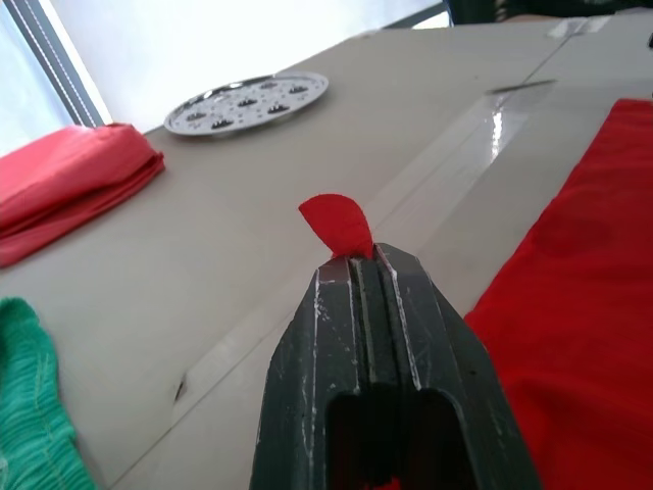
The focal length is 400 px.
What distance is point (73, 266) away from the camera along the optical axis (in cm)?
30.4

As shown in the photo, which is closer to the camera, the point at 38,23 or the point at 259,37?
the point at 38,23

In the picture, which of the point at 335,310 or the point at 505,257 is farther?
the point at 505,257

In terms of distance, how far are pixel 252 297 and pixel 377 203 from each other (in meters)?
0.107

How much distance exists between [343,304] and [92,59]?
740 millimetres

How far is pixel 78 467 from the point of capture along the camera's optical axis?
0.147 meters

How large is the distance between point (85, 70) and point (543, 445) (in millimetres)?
753

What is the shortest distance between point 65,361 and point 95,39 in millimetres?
608

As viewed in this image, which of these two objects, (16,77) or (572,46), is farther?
(16,77)

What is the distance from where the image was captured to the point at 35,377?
19.3 centimetres

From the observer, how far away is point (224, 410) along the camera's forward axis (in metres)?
0.171

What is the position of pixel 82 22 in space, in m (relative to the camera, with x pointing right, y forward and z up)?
(-0.379, 0.613, 0.340)

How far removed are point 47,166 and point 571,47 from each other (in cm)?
56.8

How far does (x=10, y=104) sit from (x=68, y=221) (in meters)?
0.367

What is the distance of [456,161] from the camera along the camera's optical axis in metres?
0.298

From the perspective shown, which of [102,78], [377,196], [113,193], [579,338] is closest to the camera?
[579,338]

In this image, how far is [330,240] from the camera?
92 millimetres

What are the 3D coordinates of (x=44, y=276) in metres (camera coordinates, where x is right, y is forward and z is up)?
(-0.215, 0.302, -0.026)

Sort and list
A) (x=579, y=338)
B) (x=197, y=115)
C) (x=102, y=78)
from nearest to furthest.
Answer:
(x=579, y=338) < (x=197, y=115) < (x=102, y=78)

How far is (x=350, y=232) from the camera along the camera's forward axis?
92 mm

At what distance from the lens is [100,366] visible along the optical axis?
208 mm

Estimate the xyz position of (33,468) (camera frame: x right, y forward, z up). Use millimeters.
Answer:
(-109, 147, -84)

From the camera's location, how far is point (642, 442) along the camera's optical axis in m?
0.126
